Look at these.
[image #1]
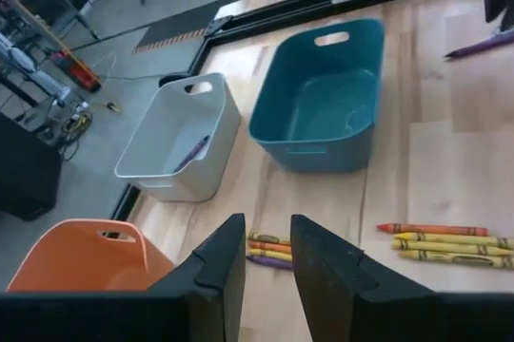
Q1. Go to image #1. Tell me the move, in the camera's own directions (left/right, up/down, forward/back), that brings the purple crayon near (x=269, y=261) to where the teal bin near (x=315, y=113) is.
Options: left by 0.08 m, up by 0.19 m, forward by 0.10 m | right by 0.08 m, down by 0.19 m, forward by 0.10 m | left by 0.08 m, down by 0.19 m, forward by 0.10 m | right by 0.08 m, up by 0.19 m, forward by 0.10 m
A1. right by 0.08 m, up by 0.19 m, forward by 0.10 m

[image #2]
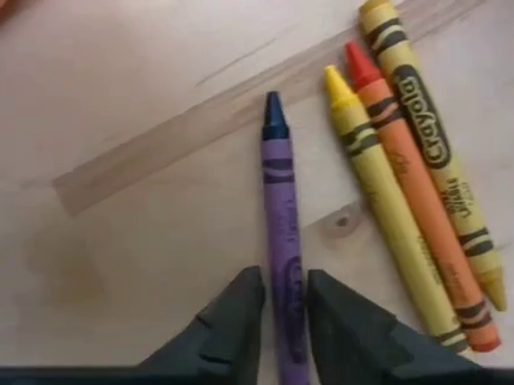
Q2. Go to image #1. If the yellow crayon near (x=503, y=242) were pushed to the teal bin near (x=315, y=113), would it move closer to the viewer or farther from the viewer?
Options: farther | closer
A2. farther

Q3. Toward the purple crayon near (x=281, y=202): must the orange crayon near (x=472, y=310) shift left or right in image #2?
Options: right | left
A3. left

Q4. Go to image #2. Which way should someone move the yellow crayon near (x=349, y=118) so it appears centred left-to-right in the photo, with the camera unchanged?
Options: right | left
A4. left

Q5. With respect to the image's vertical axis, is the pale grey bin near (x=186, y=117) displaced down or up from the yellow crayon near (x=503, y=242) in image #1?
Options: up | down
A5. up

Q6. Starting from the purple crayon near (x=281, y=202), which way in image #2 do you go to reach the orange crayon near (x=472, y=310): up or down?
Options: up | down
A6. down

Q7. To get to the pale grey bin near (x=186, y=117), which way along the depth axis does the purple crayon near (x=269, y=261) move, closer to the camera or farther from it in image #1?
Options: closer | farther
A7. farther

